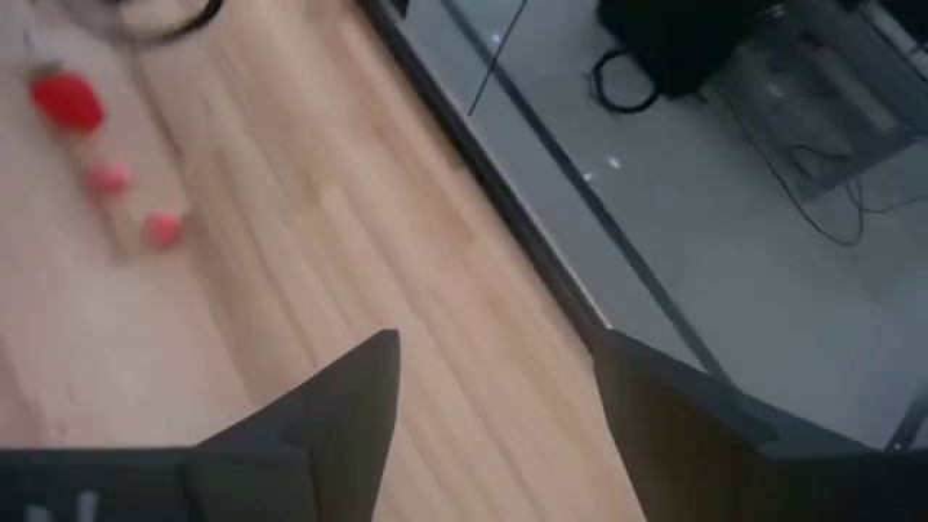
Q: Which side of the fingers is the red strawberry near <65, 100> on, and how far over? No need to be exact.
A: Left: 309 millimeters.
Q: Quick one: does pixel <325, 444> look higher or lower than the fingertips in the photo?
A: Lower.
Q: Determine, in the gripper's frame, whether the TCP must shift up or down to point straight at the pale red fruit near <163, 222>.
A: Down.
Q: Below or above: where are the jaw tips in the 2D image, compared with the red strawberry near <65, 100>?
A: Below.
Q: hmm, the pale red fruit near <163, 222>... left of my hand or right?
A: Left.
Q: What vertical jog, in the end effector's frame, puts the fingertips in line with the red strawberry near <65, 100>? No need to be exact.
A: Up: 47 millimeters.
